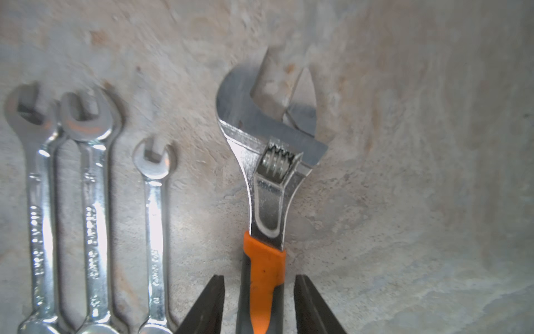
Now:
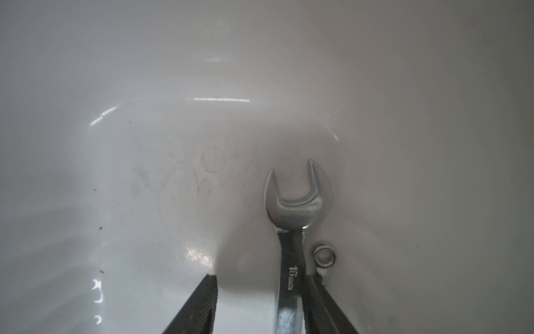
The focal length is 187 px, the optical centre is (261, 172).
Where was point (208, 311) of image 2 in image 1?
on the gripper
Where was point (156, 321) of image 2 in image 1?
out of view
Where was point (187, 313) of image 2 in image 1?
on the gripper
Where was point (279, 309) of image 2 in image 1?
out of view
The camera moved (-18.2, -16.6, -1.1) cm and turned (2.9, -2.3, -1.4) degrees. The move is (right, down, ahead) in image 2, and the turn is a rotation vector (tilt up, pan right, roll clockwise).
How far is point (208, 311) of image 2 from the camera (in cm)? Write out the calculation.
Match in image 1: it moves with the camera, so can't triangulate
Estimated depth ≈ 7.9 cm
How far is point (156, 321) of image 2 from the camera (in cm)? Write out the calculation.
Match in image 1: out of view, so can't triangulate
Estimated depth ≈ 10.7 cm
